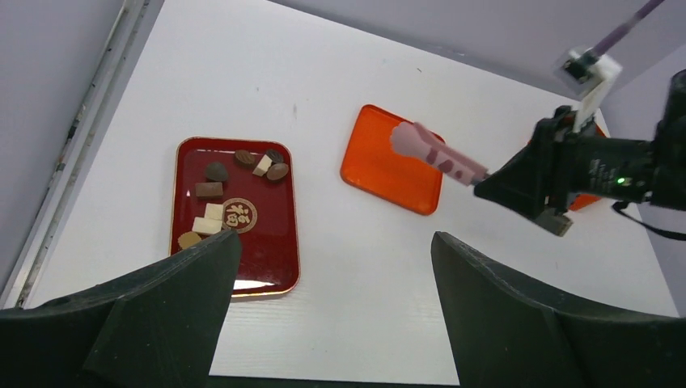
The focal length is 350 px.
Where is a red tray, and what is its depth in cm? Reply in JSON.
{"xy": [270, 263], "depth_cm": 49.5}
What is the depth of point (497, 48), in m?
0.844
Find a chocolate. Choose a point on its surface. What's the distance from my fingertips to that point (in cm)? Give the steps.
Where the fingertips would meet: pixel (336, 236), depth: about 14.9 cm
Chocolate: pixel (208, 190), depth: about 49.4 cm
Ahead = object depth - fingertip depth = 49.4 - 14.9 = 34.5 cm
Right of the fingertips: about -19.2 cm
Down from the fingertips: about -2.7 cm
Straight-line distance = sqrt(ahead^2 + right^2 + down^2) = sqrt(34.5^2 + (-19.2)^2 + (-2.7)^2) = 39.6 cm
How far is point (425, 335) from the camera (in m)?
0.525
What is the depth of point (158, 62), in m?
0.580
